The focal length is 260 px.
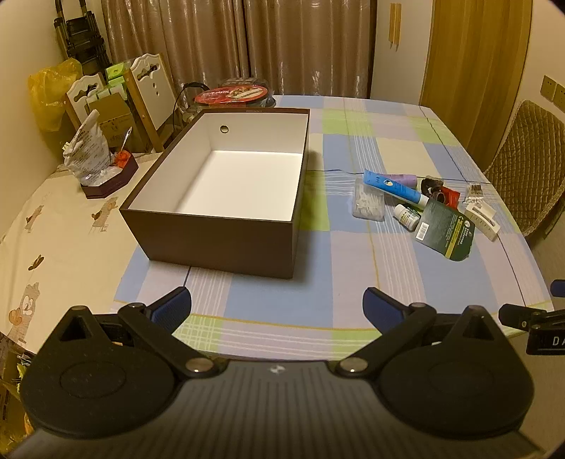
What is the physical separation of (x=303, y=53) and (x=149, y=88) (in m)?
0.994

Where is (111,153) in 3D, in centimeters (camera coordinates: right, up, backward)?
(-81.1, 35.2, -107.5)

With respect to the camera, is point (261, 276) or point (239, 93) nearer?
point (261, 276)

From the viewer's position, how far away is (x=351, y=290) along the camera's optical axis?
35.6 centimetres

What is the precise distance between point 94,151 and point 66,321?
125.4 centimetres

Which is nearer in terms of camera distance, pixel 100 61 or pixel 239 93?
pixel 239 93

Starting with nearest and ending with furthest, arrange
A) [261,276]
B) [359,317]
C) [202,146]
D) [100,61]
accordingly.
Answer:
[359,317] < [261,276] < [202,146] < [100,61]

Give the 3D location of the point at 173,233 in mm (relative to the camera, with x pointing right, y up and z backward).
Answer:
(-140, -11, -336)

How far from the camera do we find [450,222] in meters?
0.394

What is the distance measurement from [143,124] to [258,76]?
0.858m

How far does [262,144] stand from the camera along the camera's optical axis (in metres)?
0.592

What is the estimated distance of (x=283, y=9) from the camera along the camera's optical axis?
1.222 meters

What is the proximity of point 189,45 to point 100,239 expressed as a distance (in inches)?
54.51

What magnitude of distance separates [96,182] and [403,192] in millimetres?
1149

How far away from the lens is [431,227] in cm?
40.4

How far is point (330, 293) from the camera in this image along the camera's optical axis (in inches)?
13.96

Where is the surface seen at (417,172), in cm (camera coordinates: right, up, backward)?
(32.4, 12.2, -54.2)

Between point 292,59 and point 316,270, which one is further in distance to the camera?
point 292,59

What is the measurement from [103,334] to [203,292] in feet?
1.003

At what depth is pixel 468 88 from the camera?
737 millimetres

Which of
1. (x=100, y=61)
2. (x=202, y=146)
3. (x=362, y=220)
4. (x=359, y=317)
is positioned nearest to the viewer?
(x=359, y=317)

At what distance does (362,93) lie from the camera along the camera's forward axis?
1.573 m

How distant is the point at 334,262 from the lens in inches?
15.35
